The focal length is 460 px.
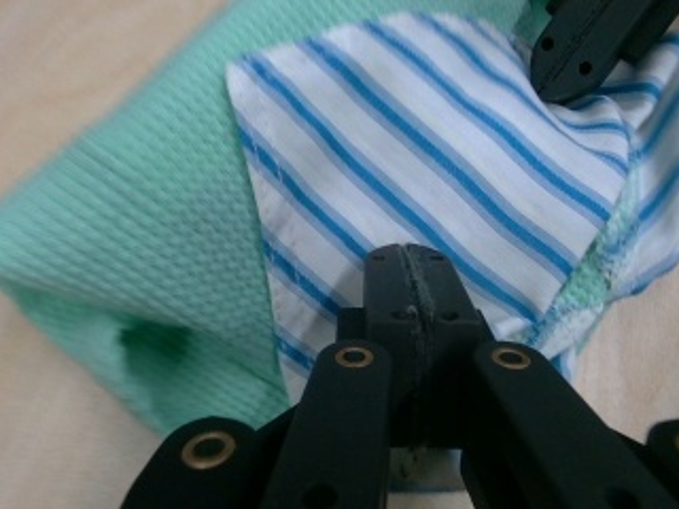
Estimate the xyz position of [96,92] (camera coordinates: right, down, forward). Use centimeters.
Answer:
(-7.3, -4.9, 14.1)

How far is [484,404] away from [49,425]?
101 millimetres

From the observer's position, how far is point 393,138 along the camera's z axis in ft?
0.342

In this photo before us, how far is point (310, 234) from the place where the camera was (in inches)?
3.90

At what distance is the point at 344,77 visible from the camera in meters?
0.109

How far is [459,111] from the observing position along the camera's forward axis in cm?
10.4

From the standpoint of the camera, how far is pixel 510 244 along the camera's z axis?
9.7cm

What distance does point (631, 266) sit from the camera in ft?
0.379

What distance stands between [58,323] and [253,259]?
0.055 metres

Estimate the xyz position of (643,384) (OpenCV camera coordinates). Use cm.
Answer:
(7.9, 3.4, 11.4)

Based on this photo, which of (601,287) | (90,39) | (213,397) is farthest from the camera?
(90,39)

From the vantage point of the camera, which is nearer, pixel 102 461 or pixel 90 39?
pixel 102 461

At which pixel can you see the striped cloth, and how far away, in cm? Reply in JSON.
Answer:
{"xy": [423, 160], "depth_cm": 10.3}

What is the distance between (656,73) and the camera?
0.390 ft

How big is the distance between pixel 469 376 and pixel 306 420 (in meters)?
0.027

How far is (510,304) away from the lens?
0.314 ft

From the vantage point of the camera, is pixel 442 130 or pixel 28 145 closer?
pixel 442 130

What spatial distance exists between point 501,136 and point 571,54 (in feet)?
0.127
